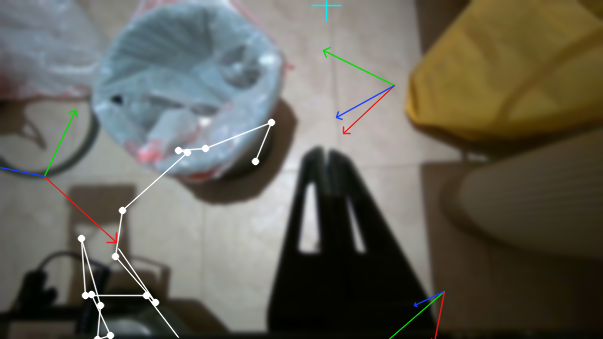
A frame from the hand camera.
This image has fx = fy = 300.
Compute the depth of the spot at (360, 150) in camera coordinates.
roughly 26.8 in
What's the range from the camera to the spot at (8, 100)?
roughly 27.7 in
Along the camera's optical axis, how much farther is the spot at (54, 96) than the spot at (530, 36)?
roughly 11.3 in
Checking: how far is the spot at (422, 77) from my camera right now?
roughly 24.5 in
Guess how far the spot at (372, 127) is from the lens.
roughly 27.2 in
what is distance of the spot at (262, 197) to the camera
roughly 26.2 in
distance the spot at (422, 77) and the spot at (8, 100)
roughly 37.2 in
